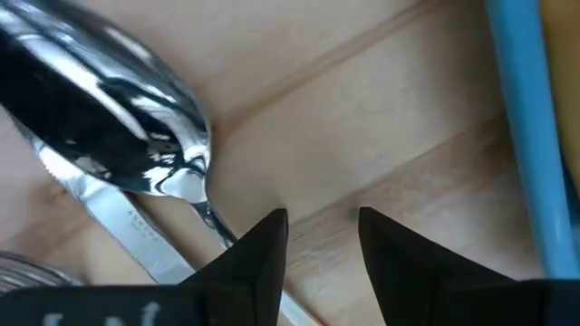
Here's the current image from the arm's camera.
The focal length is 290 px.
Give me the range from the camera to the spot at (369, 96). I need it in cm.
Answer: Approximately 9.1 cm
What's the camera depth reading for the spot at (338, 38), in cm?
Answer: Approximately 8.5 cm
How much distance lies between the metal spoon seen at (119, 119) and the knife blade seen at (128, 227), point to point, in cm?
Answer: Approximately 3.9 cm
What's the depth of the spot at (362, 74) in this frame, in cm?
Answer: Approximately 8.9 cm
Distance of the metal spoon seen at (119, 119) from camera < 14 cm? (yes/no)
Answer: Yes
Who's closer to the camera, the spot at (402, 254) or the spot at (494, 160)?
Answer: The spot at (402, 254)
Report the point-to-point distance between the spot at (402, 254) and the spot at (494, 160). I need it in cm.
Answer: Approximately 5.8 cm
